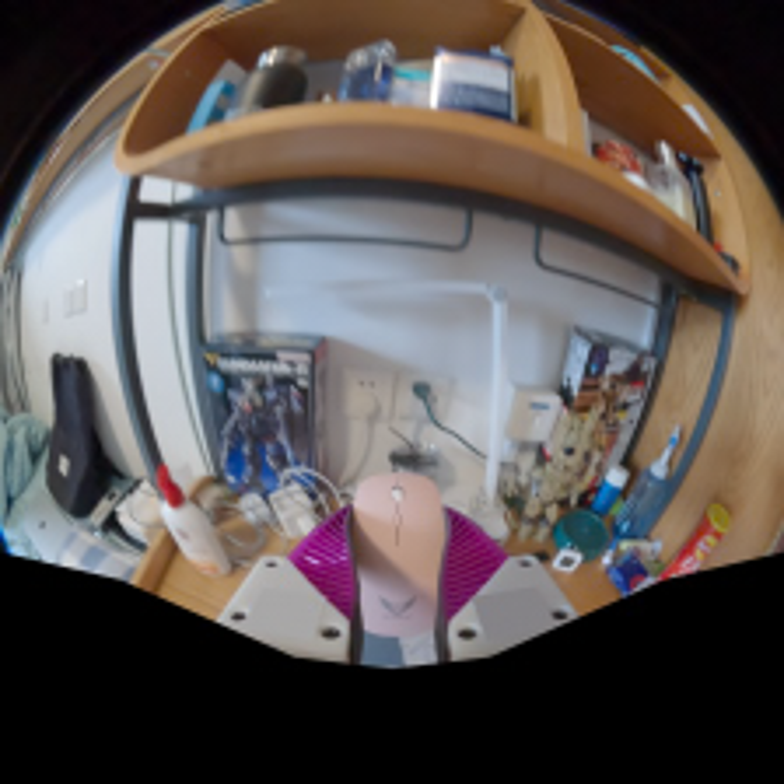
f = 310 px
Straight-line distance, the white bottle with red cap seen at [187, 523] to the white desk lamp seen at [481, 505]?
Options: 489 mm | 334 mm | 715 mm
489 mm
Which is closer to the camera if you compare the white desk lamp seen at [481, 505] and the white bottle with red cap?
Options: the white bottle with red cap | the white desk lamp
the white bottle with red cap
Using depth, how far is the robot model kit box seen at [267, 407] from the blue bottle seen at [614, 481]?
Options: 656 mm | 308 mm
656 mm
